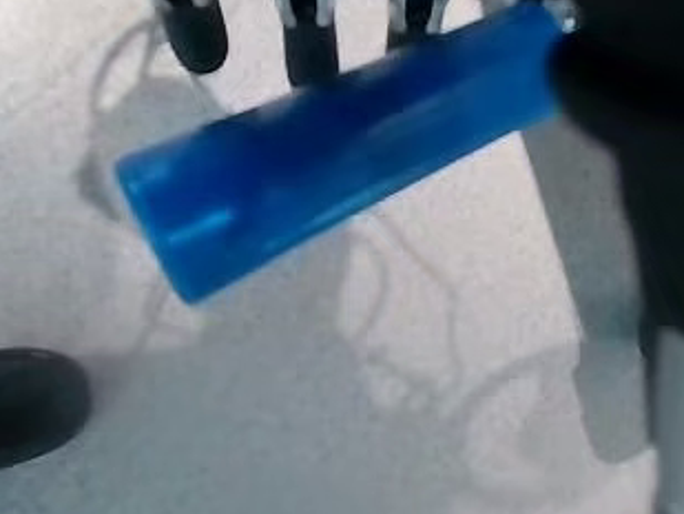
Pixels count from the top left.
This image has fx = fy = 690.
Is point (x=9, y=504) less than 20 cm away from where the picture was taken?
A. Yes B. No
B
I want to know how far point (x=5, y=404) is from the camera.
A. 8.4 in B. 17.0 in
B
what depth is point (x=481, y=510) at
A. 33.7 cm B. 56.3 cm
B
